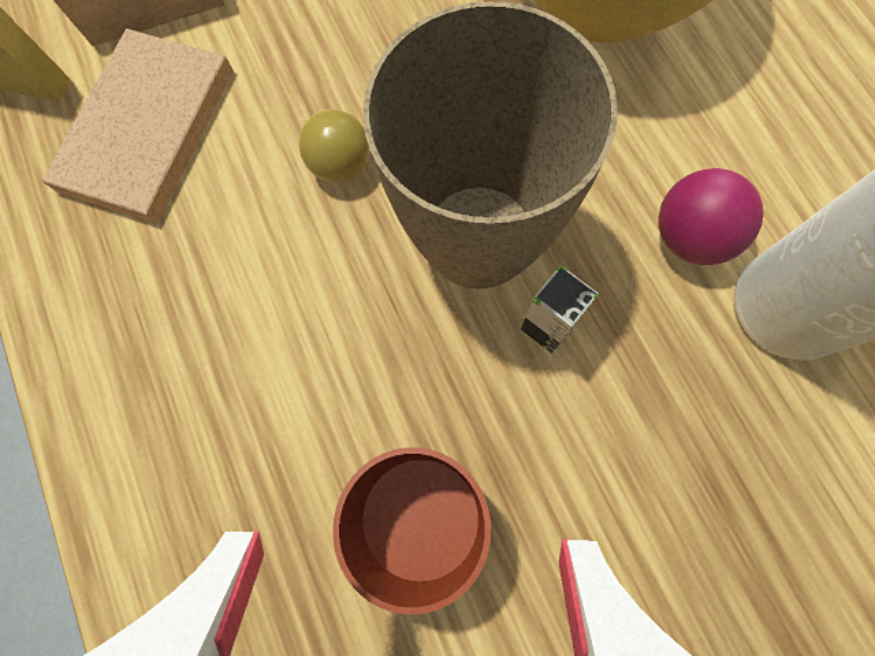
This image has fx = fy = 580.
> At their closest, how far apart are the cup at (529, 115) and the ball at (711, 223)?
5 centimetres
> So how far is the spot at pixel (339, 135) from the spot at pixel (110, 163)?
12 centimetres
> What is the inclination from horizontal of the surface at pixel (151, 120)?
0 degrees
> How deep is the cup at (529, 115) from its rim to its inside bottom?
10 centimetres
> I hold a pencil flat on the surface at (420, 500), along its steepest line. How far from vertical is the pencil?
90 degrees
